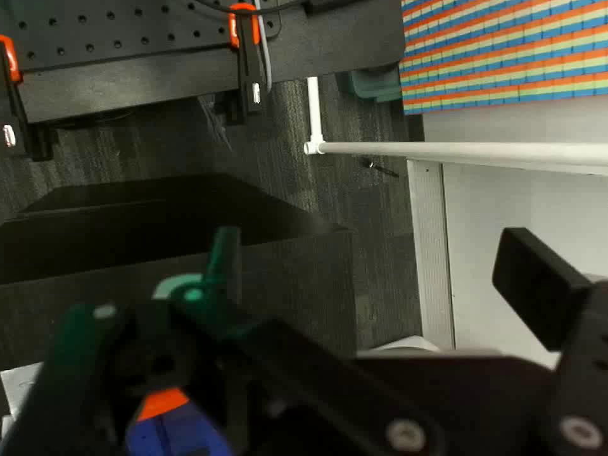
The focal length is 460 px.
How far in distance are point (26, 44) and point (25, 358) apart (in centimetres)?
32.2

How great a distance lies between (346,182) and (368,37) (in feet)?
3.333

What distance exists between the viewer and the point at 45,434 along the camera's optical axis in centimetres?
7.0

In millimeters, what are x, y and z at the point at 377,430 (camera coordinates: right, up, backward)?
(10, -29, -67)

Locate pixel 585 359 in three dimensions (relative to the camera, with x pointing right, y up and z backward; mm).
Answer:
(49, -23, -83)

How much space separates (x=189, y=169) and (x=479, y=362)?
4.497 ft

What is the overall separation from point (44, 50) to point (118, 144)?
0.911 metres

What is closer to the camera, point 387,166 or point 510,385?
point 510,385

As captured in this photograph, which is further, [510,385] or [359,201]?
[359,201]

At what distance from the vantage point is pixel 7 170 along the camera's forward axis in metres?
1.235

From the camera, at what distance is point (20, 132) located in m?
0.446

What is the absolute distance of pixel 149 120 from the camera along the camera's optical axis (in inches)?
52.64

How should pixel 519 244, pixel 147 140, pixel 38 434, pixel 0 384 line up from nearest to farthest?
pixel 38 434
pixel 519 244
pixel 0 384
pixel 147 140

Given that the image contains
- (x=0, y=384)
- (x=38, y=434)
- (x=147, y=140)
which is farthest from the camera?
(x=147, y=140)

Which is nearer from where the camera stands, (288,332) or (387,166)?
(288,332)

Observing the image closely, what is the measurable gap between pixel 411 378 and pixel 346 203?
59.17 inches

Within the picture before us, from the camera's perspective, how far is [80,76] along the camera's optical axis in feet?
1.564

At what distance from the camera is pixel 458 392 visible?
8.4cm

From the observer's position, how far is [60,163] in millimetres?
1276

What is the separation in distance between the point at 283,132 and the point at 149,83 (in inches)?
39.15

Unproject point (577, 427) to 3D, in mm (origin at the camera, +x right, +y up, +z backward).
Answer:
(39, -29, -68)

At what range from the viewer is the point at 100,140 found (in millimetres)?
1302

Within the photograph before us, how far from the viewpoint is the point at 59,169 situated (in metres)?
1.277
